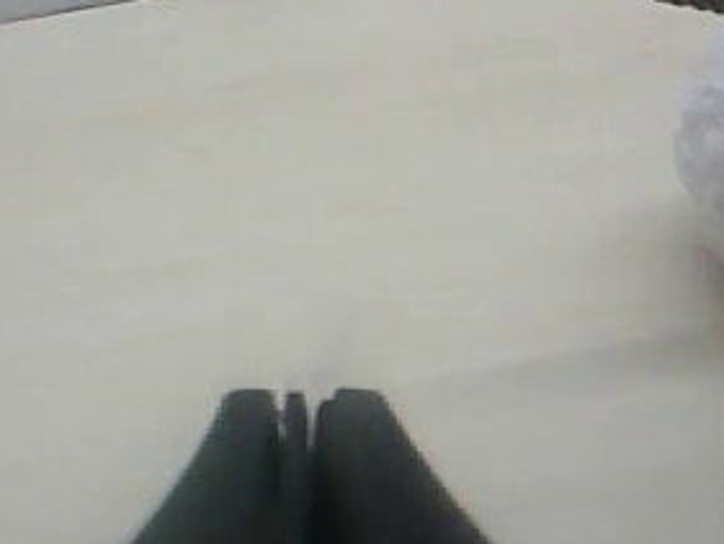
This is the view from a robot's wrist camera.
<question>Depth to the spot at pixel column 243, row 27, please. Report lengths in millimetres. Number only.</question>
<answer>629</answer>
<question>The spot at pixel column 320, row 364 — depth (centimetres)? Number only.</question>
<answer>41.7</answer>
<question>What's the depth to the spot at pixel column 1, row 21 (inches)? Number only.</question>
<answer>25.8</answer>
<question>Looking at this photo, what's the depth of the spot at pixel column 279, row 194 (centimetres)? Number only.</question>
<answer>50.1</answer>
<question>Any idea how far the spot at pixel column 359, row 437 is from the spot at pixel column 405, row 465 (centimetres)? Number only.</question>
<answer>0.5</answer>
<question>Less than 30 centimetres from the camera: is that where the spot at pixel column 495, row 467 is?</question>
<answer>nope</answer>
